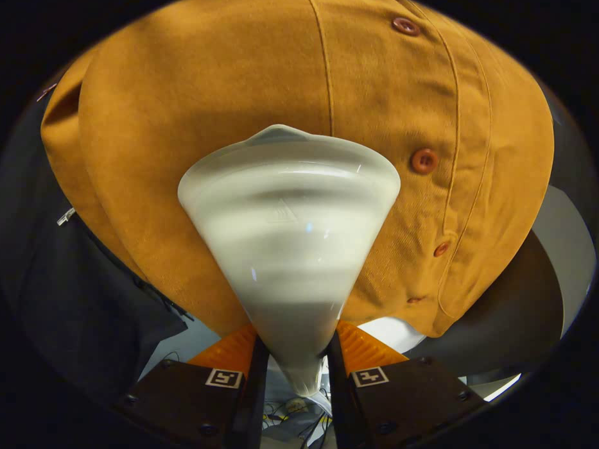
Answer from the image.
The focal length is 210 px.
Question: Of pixel <214, 126> and pixel <425, 279>, which is a longer way from the camera? Tell me briefly.
Answer: Pixel <425, 279> is further away.

Question: i need the depth for pixel <303, 358>
(in cm) Tell me briefly.
Answer: 9.6 centimetres.

Question: Of pixel <286, 345> and pixel <471, 226>, which one is farther from the camera? Tell me briefly.
Answer: Looks like pixel <471, 226>.

